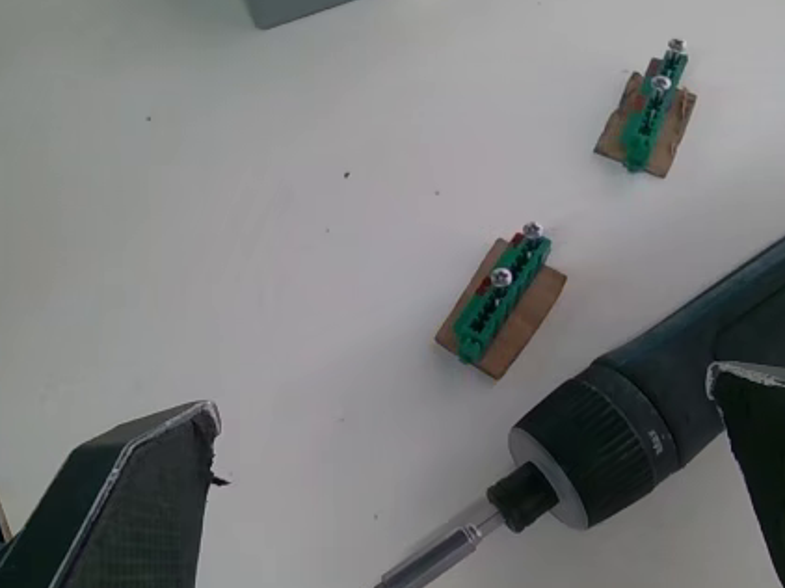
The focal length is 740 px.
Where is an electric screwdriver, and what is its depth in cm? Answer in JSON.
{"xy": [624, 425], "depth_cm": 18.0}
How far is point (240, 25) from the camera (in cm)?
28.7
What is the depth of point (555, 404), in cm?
18.9
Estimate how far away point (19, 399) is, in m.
0.235
